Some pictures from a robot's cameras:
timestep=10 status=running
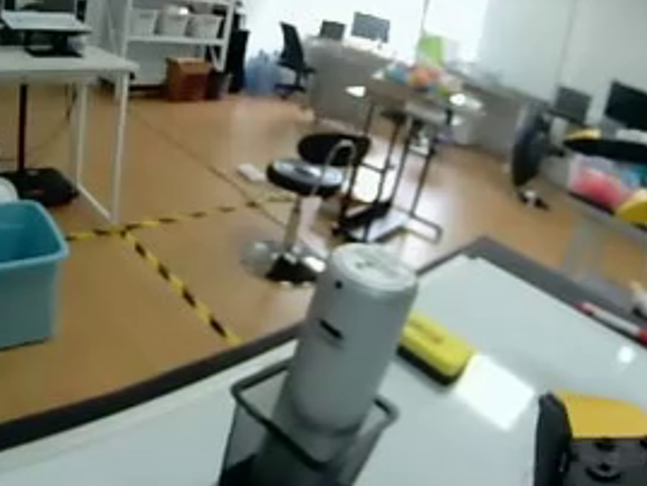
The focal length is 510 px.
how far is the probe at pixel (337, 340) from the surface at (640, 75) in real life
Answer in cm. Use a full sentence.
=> The real-world distance between the surface at (640, 75) and the probe at pixel (337, 340) is approximately 483.0 cm.
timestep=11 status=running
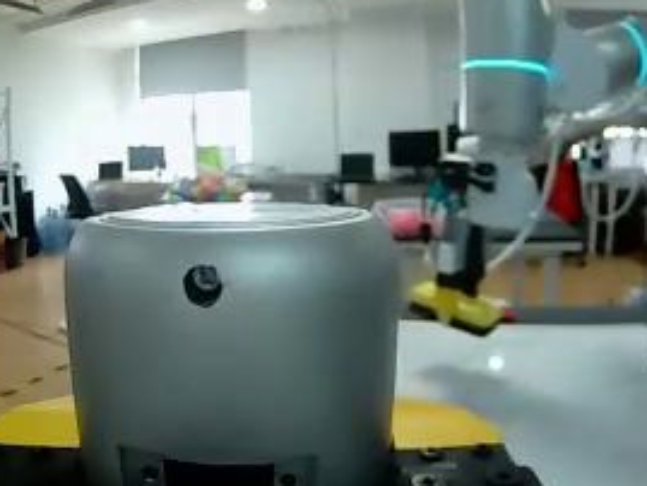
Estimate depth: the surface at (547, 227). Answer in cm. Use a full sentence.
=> The estimated depth of the surface at (547, 227) from the camera is 175.8 cm.
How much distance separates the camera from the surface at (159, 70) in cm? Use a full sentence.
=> From where the picture was taken, the surface at (159, 70) is about 514.9 cm away.
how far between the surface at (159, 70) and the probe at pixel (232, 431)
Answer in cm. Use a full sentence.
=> The distance separating the surface at (159, 70) and the probe at pixel (232, 431) is roughly 570.6 cm.
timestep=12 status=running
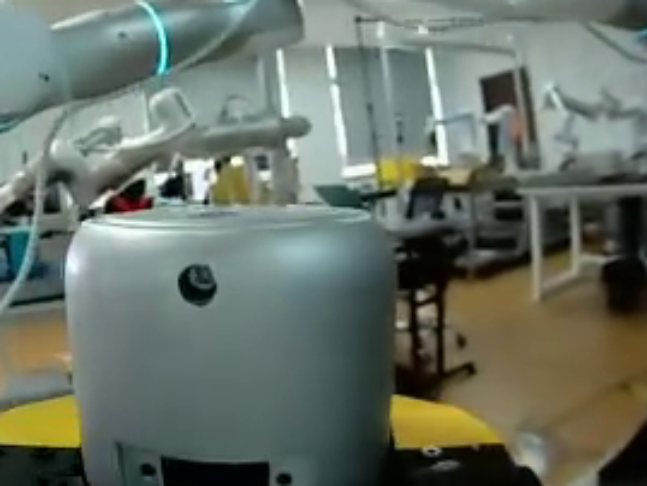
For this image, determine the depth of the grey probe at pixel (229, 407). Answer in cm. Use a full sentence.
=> From the viewpoint of this photo, the grey probe at pixel (229, 407) is 6.5 cm away.
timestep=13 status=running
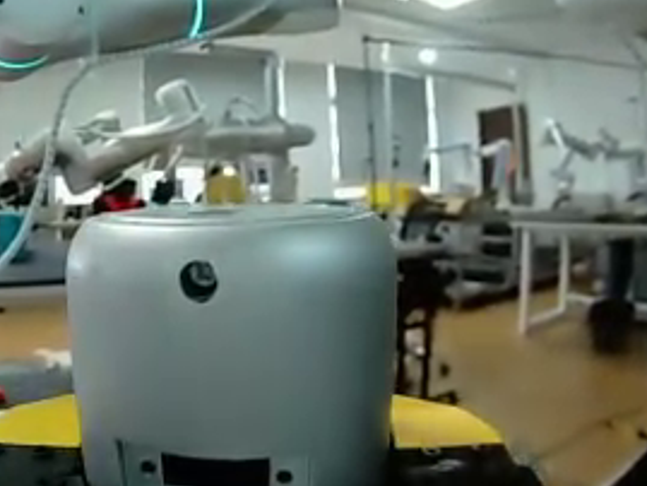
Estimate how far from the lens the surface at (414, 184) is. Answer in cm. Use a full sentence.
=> Measured from the camera, the surface at (414, 184) is 503.0 cm away.
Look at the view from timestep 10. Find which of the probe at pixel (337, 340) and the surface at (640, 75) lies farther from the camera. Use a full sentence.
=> Comparing how far the probe at pixel (337, 340) and the surface at (640, 75) are from the camera, the farther is the surface at (640, 75).
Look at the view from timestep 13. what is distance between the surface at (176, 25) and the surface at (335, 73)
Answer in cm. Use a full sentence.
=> The vector from the surface at (176, 25) to the surface at (335, 73) has a length of 463.4 cm.
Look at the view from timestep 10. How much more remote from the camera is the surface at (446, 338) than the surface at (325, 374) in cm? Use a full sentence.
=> The range offset of the surface at (446, 338) beyond the surface at (325, 374) is 26.7 cm.
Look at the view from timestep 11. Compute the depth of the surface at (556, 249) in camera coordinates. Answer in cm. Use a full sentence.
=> The surface at (556, 249) is at a depth of 155.7 cm.
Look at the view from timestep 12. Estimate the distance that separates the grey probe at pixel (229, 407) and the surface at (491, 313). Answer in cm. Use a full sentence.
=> The grey probe at pixel (229, 407) and the surface at (491, 313) sit about 322.1 cm from each other.
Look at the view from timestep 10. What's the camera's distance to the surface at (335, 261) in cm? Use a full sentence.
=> The distance from the camera to the surface at (335, 261) comes out to 24.0 cm.
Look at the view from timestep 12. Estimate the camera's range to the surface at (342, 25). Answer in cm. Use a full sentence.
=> Measured from the camera, the surface at (342, 25) is 460.9 cm away.
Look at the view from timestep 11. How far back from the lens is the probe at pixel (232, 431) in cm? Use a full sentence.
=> Seen from the camera, the probe at pixel (232, 431) lies at a depth of 6.6 cm.
